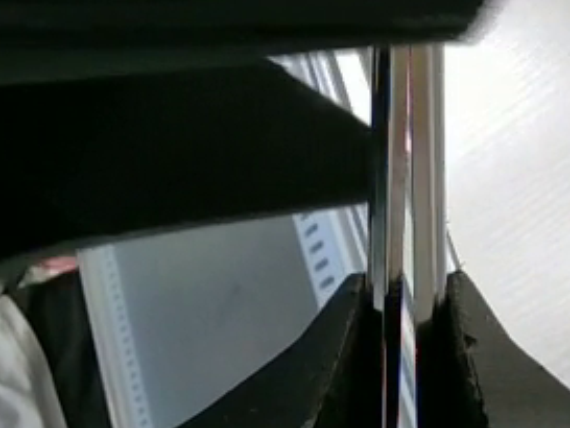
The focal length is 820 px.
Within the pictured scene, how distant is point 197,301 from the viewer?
0.65m

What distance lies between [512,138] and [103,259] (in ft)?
1.89

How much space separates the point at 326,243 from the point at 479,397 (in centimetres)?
38.7

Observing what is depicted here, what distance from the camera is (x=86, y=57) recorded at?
7.8 cm

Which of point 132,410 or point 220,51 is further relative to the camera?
point 132,410

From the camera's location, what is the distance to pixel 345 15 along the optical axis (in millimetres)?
77

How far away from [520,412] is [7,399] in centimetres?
93.3

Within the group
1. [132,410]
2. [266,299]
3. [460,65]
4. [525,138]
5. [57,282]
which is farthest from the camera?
[57,282]

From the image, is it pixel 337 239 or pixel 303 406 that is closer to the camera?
pixel 303 406

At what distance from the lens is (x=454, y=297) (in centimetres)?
12.6

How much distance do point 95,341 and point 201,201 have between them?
2.404 feet

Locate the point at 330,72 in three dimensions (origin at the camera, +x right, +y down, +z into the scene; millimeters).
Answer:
(26, -78, 452)

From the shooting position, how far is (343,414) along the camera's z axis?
0.284ft

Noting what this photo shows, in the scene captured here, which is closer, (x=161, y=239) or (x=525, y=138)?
(x=525, y=138)

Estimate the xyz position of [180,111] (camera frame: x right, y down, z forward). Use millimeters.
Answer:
(-21, -21, 174)

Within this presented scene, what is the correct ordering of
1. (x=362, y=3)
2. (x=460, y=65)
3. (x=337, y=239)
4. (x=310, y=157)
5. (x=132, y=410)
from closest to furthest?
(x=362, y=3), (x=310, y=157), (x=460, y=65), (x=337, y=239), (x=132, y=410)

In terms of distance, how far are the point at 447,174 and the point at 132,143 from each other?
23.3cm

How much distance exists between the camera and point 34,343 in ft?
3.28

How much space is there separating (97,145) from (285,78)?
4.0cm

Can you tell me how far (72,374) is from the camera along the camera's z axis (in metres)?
0.95

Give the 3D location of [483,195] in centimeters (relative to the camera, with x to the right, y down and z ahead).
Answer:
(8.9, -0.8, 36.0)

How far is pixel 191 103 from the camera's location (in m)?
0.17

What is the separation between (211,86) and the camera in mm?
175
